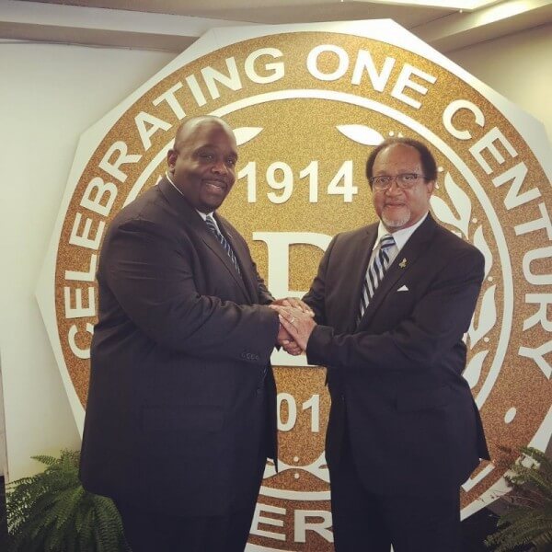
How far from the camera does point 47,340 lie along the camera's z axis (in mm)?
3404

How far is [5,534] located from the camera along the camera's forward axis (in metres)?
3.28

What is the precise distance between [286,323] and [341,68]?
5.25 ft

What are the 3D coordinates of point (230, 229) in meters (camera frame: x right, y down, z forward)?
(-0.18, -0.19, 2.37)

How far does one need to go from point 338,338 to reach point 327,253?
47 cm

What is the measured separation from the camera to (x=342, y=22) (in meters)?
3.02

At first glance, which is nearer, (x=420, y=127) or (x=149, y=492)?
(x=149, y=492)

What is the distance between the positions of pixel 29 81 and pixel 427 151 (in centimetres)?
233

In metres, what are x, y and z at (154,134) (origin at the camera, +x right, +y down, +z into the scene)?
(-0.65, -0.75, 3.15)

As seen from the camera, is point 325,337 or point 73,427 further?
point 73,427

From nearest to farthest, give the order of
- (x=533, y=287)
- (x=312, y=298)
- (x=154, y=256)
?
(x=154, y=256) → (x=312, y=298) → (x=533, y=287)

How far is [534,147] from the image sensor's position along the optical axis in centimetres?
299

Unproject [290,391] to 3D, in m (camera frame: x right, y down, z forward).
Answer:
(0.08, 0.62, 3.18)

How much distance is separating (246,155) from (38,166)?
1.20 m

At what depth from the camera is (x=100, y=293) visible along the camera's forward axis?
196 centimetres

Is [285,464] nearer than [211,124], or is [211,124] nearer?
[211,124]

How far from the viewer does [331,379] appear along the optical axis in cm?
216

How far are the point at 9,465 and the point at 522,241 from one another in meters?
3.09

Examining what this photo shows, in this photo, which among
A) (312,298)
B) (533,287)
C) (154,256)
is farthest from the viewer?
(533,287)

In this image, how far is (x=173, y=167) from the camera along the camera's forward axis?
2.07 metres

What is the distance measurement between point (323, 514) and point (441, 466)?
1.39 meters

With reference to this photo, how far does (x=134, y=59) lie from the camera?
3.38m

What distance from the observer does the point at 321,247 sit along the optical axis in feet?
10.3
